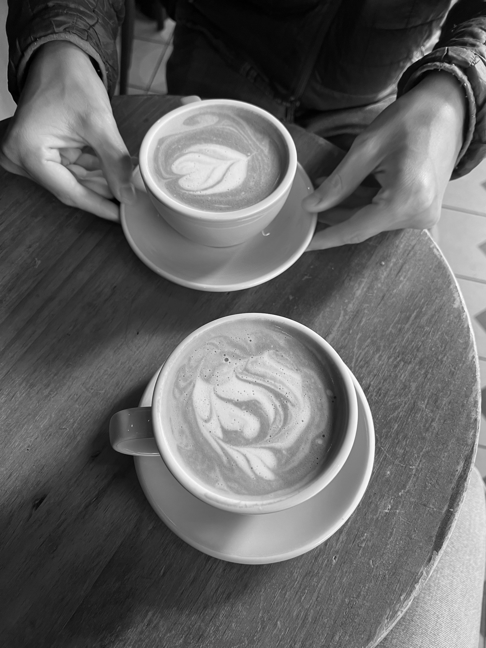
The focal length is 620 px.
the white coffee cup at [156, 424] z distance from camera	34.8 cm
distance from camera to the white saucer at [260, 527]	36.8 cm
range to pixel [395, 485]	39.6 cm
